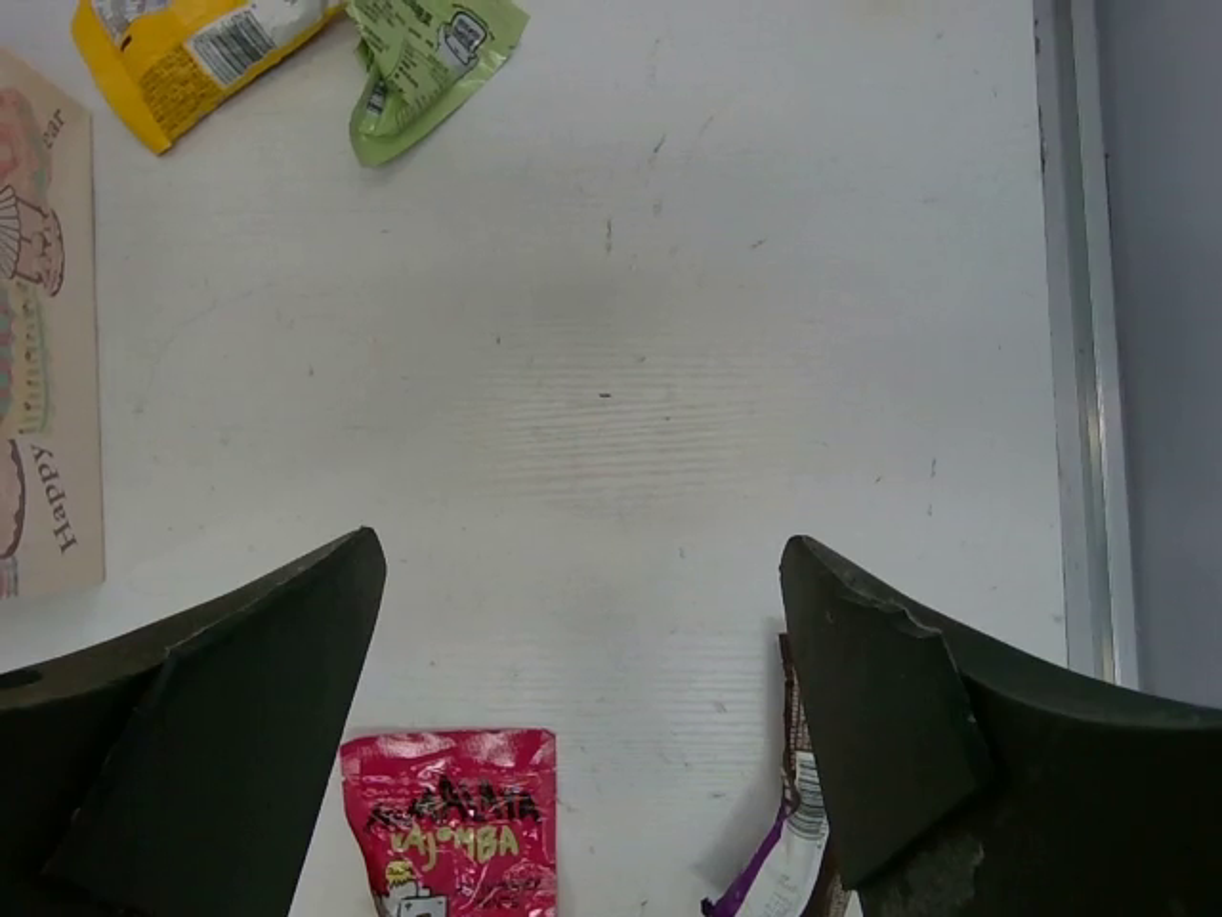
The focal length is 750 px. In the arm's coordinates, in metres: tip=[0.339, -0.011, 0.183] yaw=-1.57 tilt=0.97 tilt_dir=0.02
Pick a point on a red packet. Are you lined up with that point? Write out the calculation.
Red packet: at (455, 841)
Spot straight below the gripper: (607, 542)
Error right in the image ≈ -0.062 m
Error up in the image ≈ -0.123 m
Image right, in the arm's axes = (cos(yaw), sin(yaw)) = (cos(-1.57), sin(-1.57)) = (0.001, -1.000)
Image up, in the arm's axes = (-sin(yaw), cos(yaw)) = (1.000, 0.001)
Move = error right · image right + error up · image up = -0.062 · (0.001, -1.000) + (-0.123) · (1.000, 0.001) = (-0.123, 0.062) m
Goal = tip + move = (0.339, -0.011) + (-0.123, 0.062) = (0.216, 0.051) m
Length of the move = √((-0.123)² + 0.062²) = 0.138 m
Lined up (within 0.02 m)? 0.138 ≥ 0.02, so no
